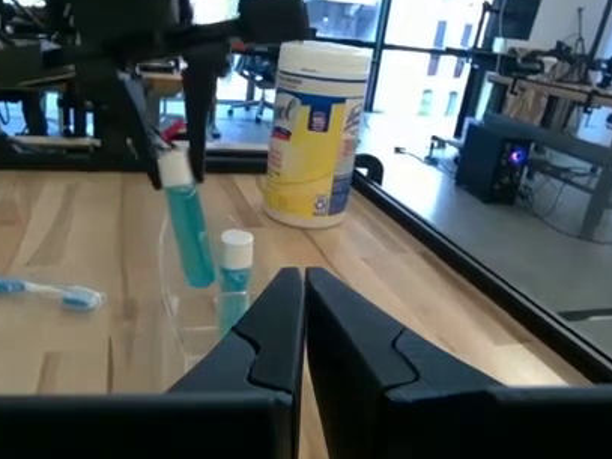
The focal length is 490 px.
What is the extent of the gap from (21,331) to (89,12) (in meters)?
0.23

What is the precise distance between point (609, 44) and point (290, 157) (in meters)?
3.97

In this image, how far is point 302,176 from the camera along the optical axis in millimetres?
566

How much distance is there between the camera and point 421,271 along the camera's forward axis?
1.734 feet

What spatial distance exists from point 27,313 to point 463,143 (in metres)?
3.57

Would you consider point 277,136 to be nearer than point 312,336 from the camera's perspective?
No

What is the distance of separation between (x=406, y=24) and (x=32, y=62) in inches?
204.25

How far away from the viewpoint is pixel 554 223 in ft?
10.48

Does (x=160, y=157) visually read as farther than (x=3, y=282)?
No

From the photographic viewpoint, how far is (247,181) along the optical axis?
72.1 centimetres

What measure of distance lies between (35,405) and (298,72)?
52.8 cm

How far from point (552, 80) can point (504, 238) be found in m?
1.34

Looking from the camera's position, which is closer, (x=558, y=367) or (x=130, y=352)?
(x=130, y=352)

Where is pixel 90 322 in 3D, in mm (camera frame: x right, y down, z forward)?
(-167, 72, 368)

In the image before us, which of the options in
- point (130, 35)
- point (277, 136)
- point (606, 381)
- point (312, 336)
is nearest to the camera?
point (312, 336)

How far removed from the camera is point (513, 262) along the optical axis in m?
2.60

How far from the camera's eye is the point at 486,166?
3.37 meters

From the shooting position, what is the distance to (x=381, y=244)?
58.0 cm

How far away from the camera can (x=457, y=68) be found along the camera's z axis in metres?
5.18

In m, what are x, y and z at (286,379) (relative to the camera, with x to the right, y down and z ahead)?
(-0.003, 0.019, 0.061)

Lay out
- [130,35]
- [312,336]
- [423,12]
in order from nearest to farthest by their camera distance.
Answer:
[312,336] < [130,35] < [423,12]

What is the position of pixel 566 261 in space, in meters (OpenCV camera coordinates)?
(1.373, 0.164, 2.706)

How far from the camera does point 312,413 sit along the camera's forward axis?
32.4 cm
